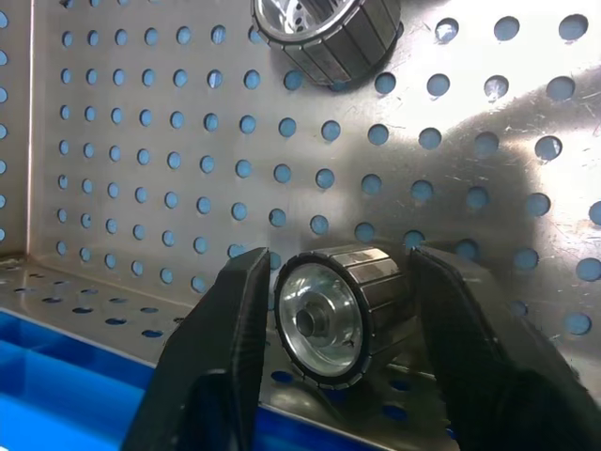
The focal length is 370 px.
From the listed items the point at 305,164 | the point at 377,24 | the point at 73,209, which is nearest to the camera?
the point at 377,24

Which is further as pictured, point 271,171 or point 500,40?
point 271,171

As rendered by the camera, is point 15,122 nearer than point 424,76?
No

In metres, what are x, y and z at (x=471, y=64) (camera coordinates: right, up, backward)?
(0.047, 0.045, -0.102)

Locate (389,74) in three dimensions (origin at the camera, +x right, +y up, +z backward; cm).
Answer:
(2.6, 4.5, -11.0)

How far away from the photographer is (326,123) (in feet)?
0.389

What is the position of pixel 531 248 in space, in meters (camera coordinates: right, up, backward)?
(0.062, -0.006, -0.099)

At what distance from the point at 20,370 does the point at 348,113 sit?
0.125 meters

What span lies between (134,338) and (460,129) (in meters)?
0.114

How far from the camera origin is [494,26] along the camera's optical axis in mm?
99

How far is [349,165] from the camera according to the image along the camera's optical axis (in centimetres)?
11.6

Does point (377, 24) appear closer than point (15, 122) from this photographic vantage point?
Yes

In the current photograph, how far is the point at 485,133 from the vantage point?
10.2 centimetres

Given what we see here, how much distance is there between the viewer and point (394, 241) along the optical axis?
0.367ft

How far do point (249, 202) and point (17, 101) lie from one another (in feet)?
0.390

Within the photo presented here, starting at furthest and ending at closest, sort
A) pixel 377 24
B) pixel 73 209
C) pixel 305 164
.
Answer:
pixel 73 209 > pixel 305 164 > pixel 377 24

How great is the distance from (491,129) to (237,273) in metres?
0.080

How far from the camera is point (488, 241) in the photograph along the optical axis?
103mm

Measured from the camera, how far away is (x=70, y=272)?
16.1 centimetres

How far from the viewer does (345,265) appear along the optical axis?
93 mm

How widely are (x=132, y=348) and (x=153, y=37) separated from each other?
4.42 inches

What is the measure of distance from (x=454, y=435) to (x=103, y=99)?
0.547 ft

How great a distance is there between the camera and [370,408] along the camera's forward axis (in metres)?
0.092
